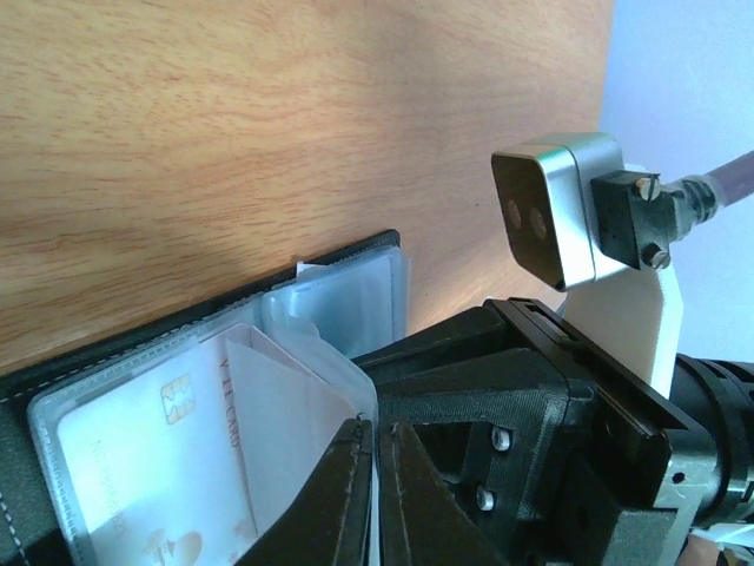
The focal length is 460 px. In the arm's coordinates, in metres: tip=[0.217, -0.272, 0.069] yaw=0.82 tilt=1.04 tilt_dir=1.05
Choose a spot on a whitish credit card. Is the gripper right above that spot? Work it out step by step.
Whitish credit card: at (154, 454)
Going straight down, the gripper lands at: (205, 378)
Error right in the picture ≈ -0.017 m
Error up in the picture ≈ -0.014 m
Picture right, in the arm's axes = (cos(yaw), sin(yaw)) = (cos(0.82), sin(0.82)) = (0.682, 0.731)
Picture up, in the arm's axes = (-sin(yaw), cos(yaw)) = (-0.731, 0.682)
Move = error right × picture right + error up × picture up = -0.017 × (0.682, 0.731) + (-0.014) × (-0.731, 0.682) = (-0.001, -0.022) m
New position = tip + move = (0.217, -0.272) + (-0.001, -0.022) = (0.216, -0.294) m
Length of the move = √((-0.001)² + (-0.022)²) = 0.022 m
Lined up (within 0.02 m)? 0.022 ≥ 0.02, so no
